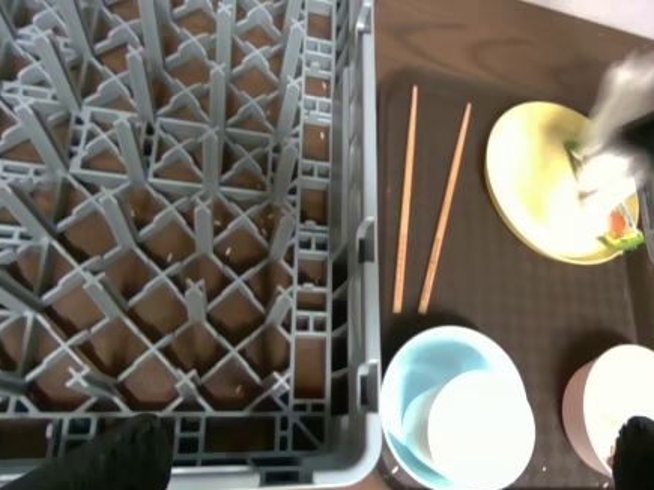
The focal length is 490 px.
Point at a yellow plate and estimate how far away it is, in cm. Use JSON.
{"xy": [529, 179], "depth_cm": 50.7}
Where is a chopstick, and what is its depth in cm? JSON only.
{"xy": [460, 143], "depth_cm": 49.6}
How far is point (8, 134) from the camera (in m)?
0.347
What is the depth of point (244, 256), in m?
0.385
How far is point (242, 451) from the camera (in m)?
0.339
